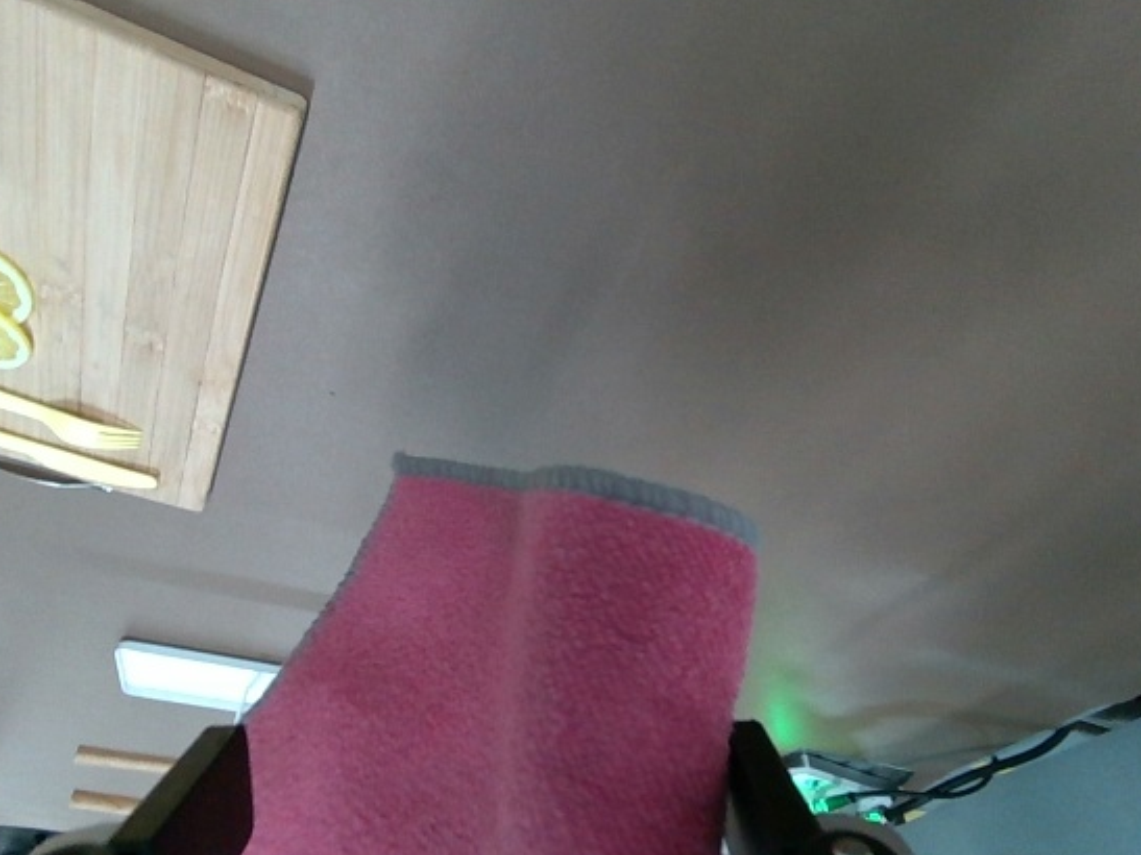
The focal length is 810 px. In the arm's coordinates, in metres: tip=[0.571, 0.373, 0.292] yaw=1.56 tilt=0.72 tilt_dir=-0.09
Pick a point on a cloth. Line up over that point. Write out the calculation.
Cloth: at (514, 728)
Where the gripper would land: (553, 84)
Gap right in the image: about 0.006 m, after correcting for the viewing angle (in raw pixels, the point is left of the landing spot)
Gap up in the image: about 0.017 m, after correcting for the viewing angle (in raw pixels, the point is below the landing spot)
Image right, in the arm's axes = (cos(yaw), sin(yaw)) = (cos(1.56), sin(1.56)) = (0.011, 1.000)
Image up, in the arm's axes = (-sin(yaw), cos(yaw)) = (-1.000, 0.011)
Move = gap right * image right + gap up * image up = 0.006 * (0.011, 1.000) + 0.017 * (-1.000, 0.011) = (-0.017, 0.006) m
New position = tip + move = (0.571, 0.373) + (-0.017, 0.006) = (0.554, 0.379) m
Length of the move = sqrt((-0.017)^2 + 0.006^2) = 0.018 m
Lined up to begin with (within 0.02 m)? 0.018 < 0.02, so yes
